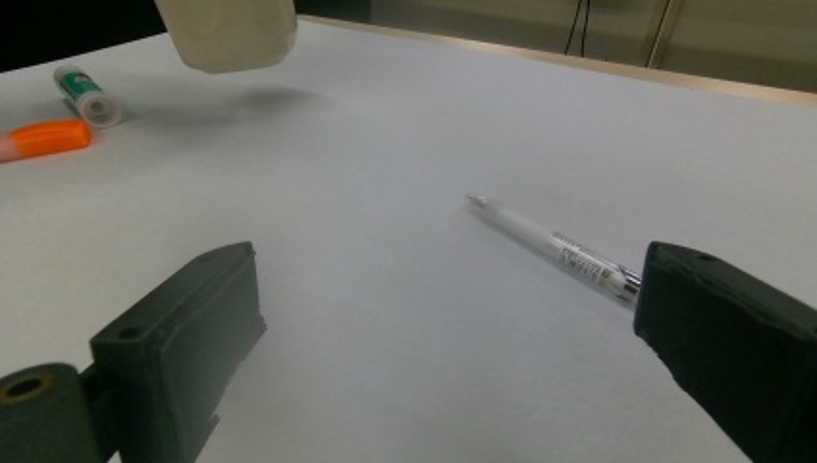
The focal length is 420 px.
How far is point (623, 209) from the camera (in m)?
0.224
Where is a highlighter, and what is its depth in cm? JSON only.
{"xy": [43, 141], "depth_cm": 28.4}
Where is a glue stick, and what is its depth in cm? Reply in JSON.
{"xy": [85, 93], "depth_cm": 31.1}
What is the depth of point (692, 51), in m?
1.225
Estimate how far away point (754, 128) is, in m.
0.288
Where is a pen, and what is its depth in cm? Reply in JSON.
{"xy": [553, 244], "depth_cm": 19.4}
